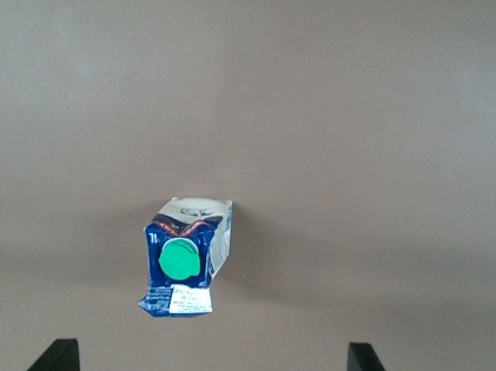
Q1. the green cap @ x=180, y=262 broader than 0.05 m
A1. No

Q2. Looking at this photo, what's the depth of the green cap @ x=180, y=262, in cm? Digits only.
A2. 37.7

